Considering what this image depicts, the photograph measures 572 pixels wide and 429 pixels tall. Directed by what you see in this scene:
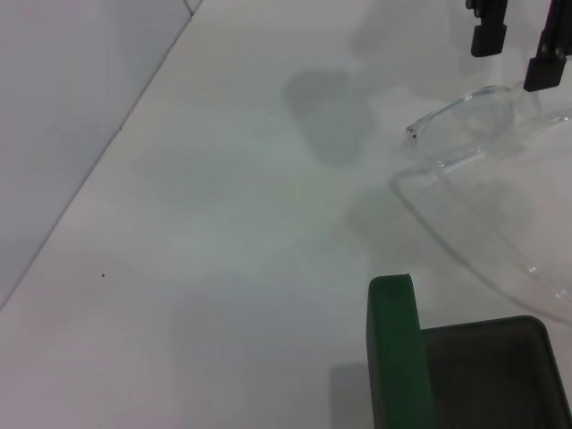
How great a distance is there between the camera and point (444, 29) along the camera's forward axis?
42.1cm

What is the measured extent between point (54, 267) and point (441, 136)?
297mm

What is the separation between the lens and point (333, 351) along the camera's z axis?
317 mm

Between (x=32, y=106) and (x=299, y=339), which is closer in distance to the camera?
(x=299, y=339)

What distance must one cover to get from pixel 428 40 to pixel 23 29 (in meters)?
0.291

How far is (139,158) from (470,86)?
260mm

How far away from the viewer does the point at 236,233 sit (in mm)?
381

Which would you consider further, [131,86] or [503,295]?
[131,86]

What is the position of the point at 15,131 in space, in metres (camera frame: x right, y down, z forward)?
(-0.183, -0.059, 0.381)

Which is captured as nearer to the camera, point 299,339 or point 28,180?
point 299,339

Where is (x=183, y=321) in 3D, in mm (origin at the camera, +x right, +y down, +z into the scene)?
(-63, 69, 357)

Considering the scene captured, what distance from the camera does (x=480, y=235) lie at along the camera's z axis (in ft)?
1.071

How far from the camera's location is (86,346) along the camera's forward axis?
1.212 feet

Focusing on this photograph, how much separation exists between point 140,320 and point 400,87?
0.820 ft

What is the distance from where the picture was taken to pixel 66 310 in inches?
15.35

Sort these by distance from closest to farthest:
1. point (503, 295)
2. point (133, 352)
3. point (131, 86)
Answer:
point (503, 295), point (133, 352), point (131, 86)

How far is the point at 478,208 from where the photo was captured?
1.102 feet

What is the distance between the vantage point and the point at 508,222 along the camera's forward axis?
0.325 m

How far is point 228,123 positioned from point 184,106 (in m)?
0.051

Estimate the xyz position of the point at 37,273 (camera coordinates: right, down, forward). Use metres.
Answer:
(-0.183, 0.043, 0.415)

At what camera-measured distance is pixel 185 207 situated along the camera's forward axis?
407mm

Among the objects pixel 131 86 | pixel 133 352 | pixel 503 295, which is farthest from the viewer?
pixel 131 86

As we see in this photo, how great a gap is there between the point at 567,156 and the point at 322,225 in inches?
6.13
